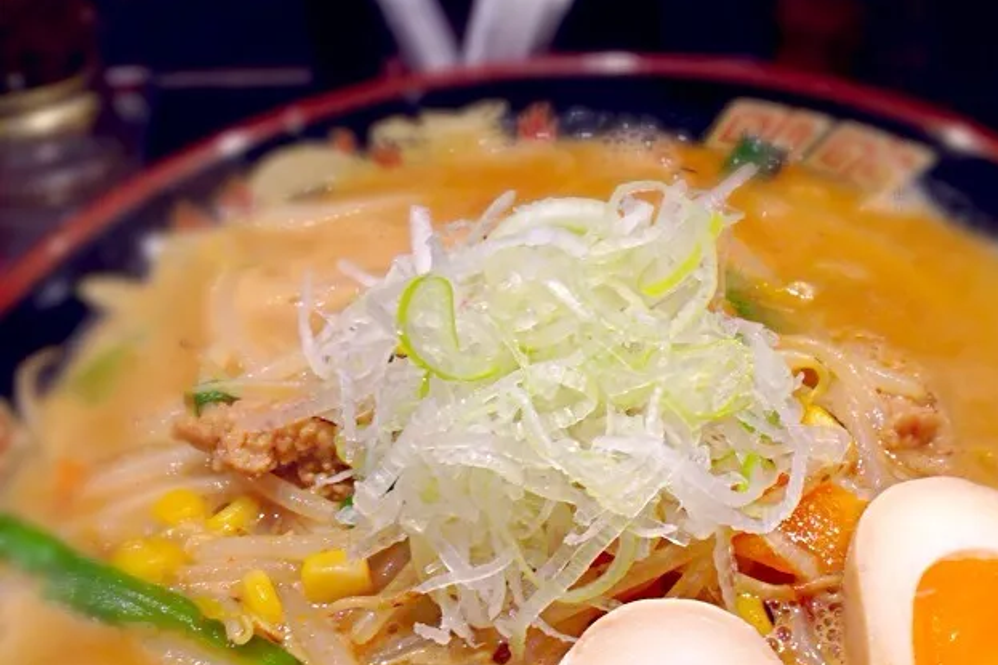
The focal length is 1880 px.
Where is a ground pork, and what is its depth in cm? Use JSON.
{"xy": [266, 447], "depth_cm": 26.8}
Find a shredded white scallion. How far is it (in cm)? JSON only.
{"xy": [556, 399], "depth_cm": 25.7}
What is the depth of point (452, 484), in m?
0.254
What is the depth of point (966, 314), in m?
0.310
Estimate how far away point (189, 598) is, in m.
0.267
